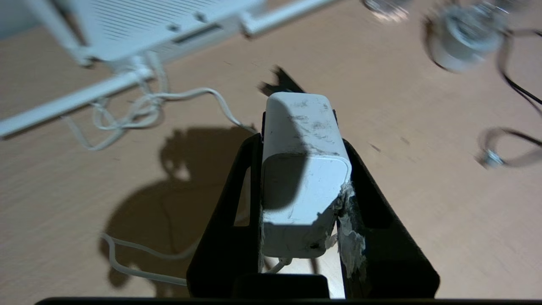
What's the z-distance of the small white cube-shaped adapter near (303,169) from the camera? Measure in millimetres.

92 millimetres

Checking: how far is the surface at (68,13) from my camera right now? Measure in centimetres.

32.8 centimetres

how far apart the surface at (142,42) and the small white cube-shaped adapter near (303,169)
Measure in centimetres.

28.8 centimetres

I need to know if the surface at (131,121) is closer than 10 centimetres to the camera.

nope

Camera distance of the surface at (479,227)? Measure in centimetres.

29.5 centimetres

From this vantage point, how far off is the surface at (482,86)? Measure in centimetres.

34.2 centimetres

